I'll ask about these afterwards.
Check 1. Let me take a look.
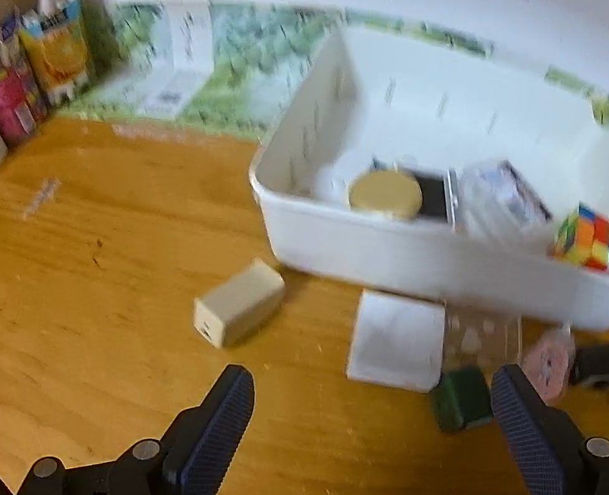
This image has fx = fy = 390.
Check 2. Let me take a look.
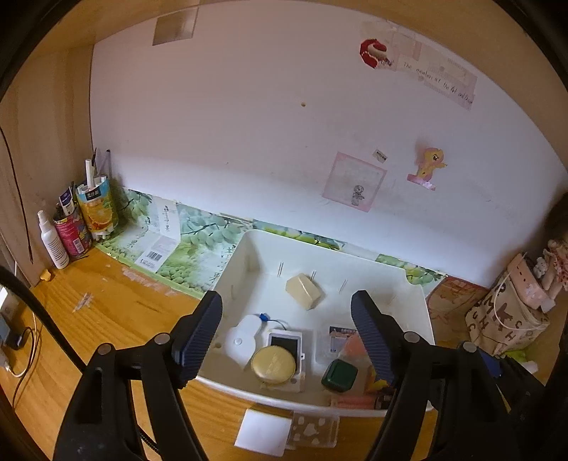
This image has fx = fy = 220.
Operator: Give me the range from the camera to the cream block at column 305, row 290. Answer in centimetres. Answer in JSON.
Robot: {"answer_cm": 34.1}
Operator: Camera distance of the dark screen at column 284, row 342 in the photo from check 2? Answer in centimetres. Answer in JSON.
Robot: {"answer_cm": 28.0}
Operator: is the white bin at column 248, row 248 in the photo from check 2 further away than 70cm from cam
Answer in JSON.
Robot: {"answer": false}
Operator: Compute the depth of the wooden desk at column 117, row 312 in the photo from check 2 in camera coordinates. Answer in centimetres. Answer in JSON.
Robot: {"answer_cm": 27.1}
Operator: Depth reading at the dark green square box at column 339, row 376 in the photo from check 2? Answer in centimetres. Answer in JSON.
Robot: {"answer_cm": 23.4}
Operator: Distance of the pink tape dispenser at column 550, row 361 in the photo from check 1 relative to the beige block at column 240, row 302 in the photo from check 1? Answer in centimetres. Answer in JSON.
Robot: {"answer_cm": 22.3}
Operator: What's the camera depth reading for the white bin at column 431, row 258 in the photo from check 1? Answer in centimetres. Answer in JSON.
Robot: {"answer_cm": 22.7}
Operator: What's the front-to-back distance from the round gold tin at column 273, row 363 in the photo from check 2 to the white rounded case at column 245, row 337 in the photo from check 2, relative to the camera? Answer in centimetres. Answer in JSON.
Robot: {"answer_cm": 4.3}
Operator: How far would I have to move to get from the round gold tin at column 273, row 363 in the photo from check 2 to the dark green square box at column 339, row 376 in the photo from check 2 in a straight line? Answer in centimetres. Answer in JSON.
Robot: {"answer_cm": 8.7}
